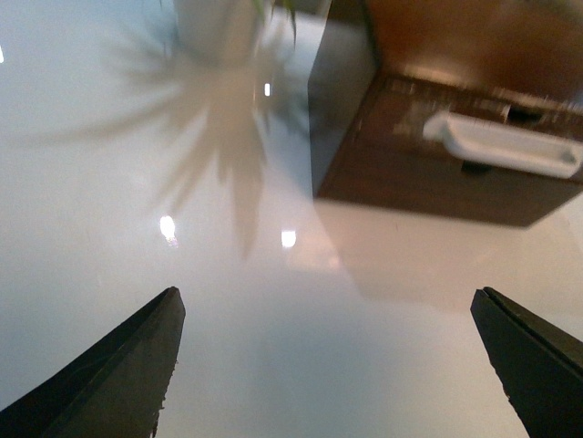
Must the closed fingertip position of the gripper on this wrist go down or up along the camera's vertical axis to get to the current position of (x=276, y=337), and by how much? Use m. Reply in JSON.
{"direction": "down", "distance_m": 0.093}

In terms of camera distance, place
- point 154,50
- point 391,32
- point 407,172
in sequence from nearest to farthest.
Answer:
point 391,32
point 407,172
point 154,50

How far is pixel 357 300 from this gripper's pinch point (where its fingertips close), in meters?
0.323

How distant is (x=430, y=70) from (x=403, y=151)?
0.082m

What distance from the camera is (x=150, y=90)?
487 mm

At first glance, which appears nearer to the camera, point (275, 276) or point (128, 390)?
point (128, 390)

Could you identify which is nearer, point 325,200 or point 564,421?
point 564,421

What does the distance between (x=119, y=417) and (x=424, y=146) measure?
0.353 m

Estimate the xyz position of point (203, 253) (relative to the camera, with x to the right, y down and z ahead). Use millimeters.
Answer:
(-94, 31, 391)

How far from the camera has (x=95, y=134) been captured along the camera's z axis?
430 millimetres

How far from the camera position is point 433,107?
0.327m

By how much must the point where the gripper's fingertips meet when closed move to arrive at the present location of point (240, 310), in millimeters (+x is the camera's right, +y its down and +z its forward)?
(-61, 67, 269)

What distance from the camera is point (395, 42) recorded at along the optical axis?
316 millimetres

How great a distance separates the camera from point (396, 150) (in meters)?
0.367

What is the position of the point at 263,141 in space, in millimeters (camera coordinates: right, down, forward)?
(-37, -111, 493)

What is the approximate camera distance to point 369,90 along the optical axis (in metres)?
0.323

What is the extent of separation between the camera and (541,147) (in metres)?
0.355

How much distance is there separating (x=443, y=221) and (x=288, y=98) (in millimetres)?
287

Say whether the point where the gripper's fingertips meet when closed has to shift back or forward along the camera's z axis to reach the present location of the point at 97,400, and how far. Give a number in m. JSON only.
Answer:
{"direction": "back", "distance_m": 0.036}

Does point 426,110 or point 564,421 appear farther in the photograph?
point 426,110

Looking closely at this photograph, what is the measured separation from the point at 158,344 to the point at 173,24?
605 mm

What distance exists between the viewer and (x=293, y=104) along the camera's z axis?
0.544 metres

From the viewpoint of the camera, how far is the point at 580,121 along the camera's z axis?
344 mm

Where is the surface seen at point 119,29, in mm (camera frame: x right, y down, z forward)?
(-250, -284, 526)

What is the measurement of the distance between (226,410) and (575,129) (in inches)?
16.60

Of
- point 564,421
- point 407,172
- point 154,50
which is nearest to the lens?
point 564,421

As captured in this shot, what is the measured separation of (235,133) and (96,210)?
19.9 centimetres
